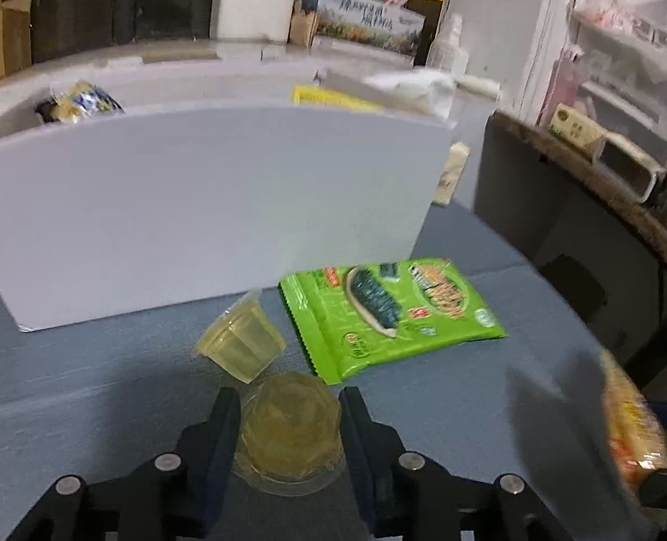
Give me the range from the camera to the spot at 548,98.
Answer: Around 62 centimetres
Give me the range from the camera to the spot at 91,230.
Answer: Around 14 centimetres
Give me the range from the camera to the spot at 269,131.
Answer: Around 15 centimetres
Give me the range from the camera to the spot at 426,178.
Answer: Around 22 centimetres
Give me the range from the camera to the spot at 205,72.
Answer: Around 28 centimetres
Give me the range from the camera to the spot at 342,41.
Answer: Around 66 centimetres
